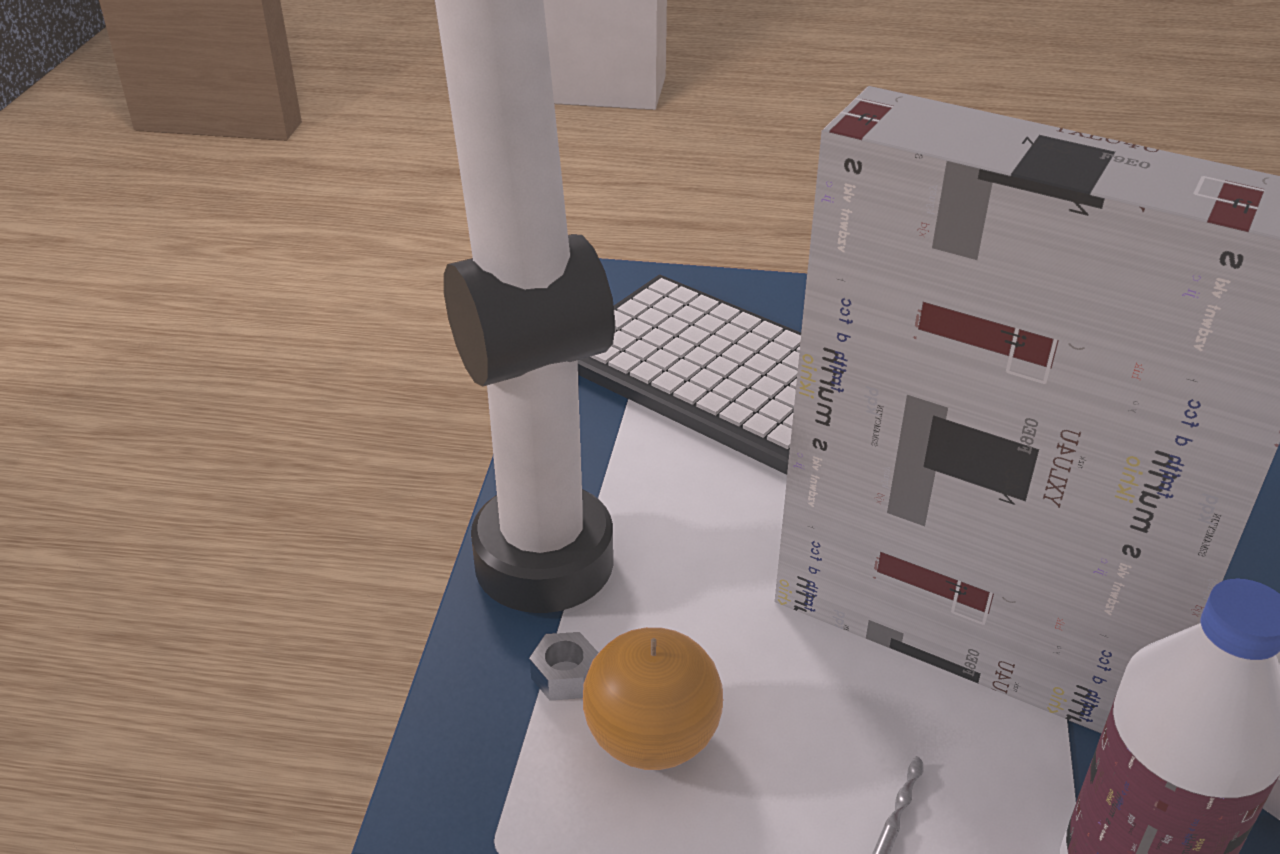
The distance between the lens and the bottle located at (x=1189, y=736) is 48.8cm.
The distance between the lens and the nut located at (x=558, y=653) is 68.4cm.
The distance between the lens and the box located at (x=1026, y=394) is 56.2cm.
The distance between the lens and point (x=808, y=204) is 239.4cm.
The distance between the lens and point (x=1123, y=126) is 266.4cm.
The distance between the lens and point (x=564, y=59) is 267.3cm.
The distance between the lens and point (x=747, y=390) is 85.5cm.
In this image, the depth of point (x=385, y=802) is roughly 62.1cm.
